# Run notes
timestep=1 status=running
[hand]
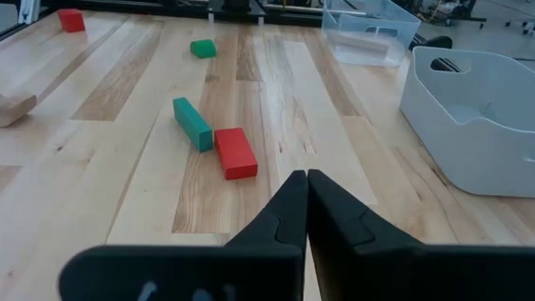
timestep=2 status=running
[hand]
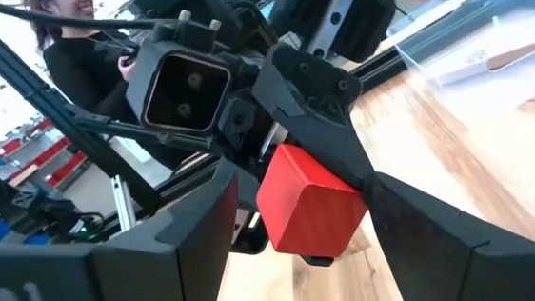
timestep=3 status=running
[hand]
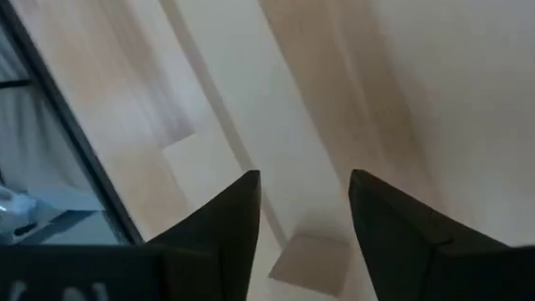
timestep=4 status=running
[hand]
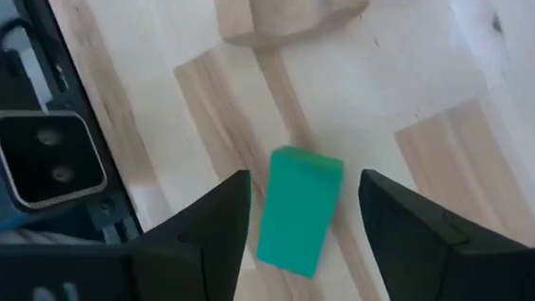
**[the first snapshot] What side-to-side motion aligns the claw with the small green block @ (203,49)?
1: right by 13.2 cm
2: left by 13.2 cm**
2

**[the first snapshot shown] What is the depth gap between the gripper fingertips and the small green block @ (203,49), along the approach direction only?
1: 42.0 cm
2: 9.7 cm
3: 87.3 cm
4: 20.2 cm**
1

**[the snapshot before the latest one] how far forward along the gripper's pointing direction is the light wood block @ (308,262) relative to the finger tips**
1.0 cm

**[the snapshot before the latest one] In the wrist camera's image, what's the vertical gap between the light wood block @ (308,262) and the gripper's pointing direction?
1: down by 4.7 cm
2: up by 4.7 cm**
1

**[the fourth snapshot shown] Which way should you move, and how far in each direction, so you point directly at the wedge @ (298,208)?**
Left by 0.2 cm; down by 1.9 cm

